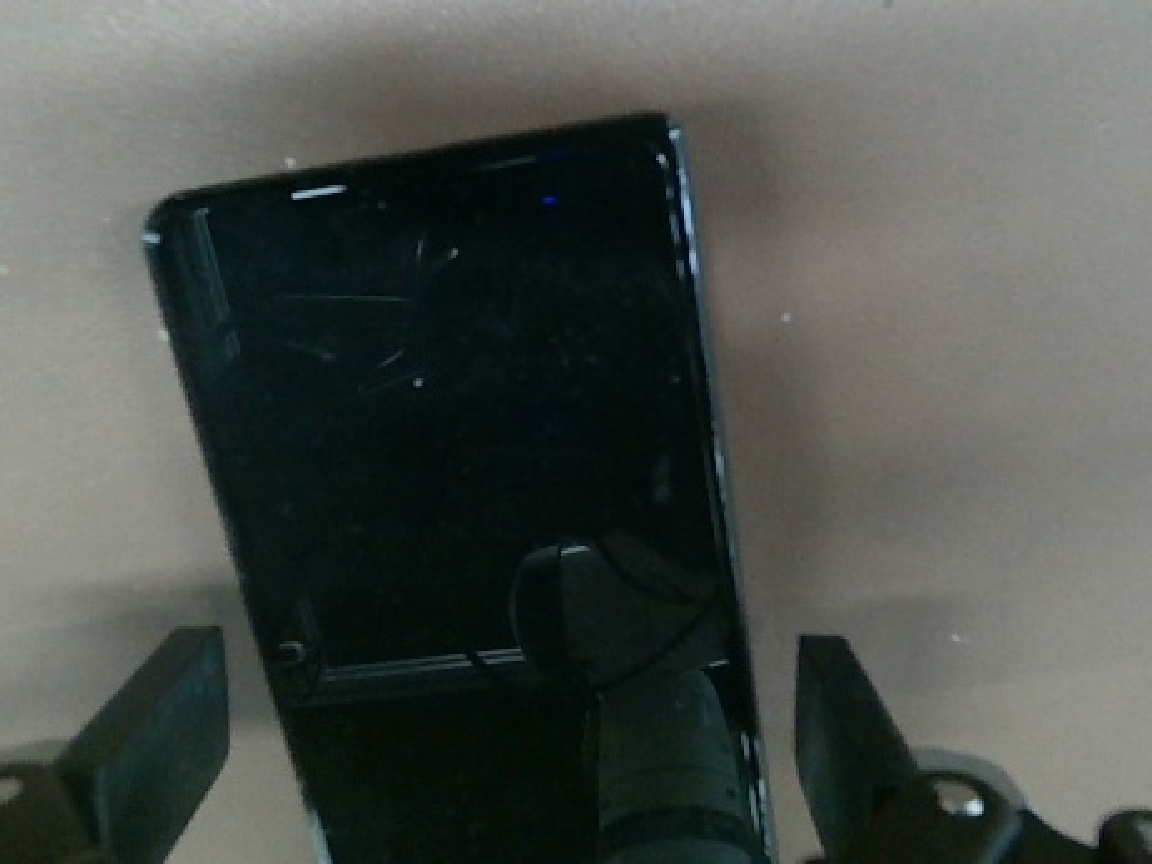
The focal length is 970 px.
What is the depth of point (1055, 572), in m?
0.152
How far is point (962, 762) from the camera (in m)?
0.155
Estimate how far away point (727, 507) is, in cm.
13.5
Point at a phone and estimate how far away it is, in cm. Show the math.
Pixel: (442, 349)
Edge pixels: (236, 567), (728, 503)
Apparent size = √((728 − 236)² + (567 − 503)²) = 496 px
True size ≈ 6.9 cm
Distance from the camera = focal length × true size / apparent size = 970 × 6.9 / 496 = 13.5 cm
